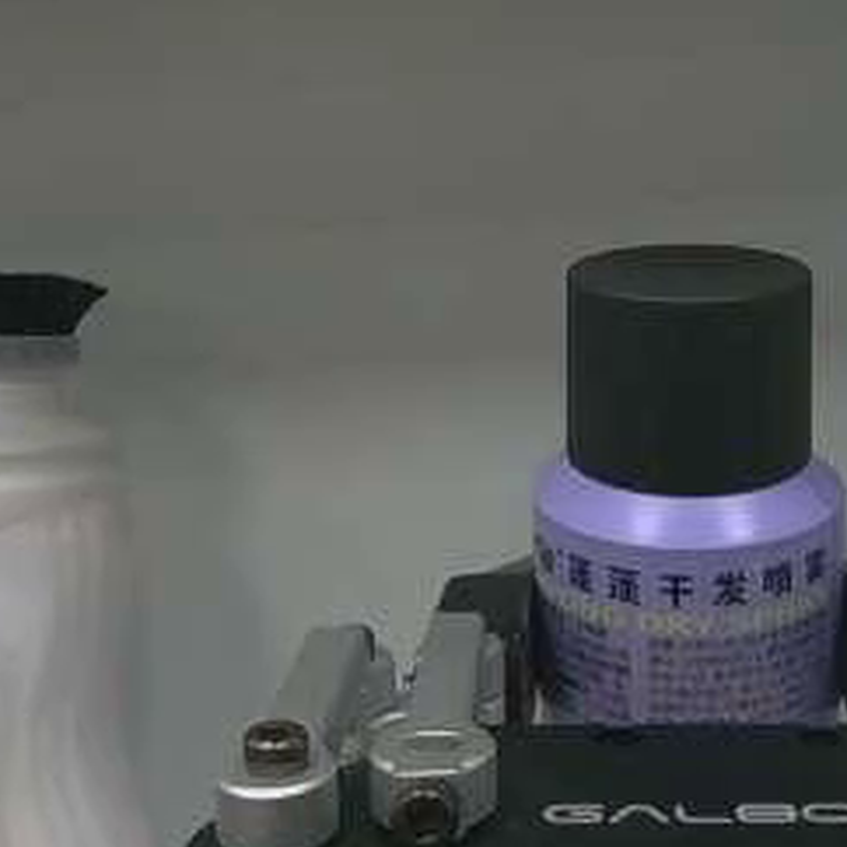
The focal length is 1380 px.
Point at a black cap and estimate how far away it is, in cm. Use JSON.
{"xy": [687, 337], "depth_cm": 17.6}
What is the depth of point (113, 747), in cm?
22.9
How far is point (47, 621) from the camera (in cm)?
21.7
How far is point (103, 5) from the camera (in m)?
0.268
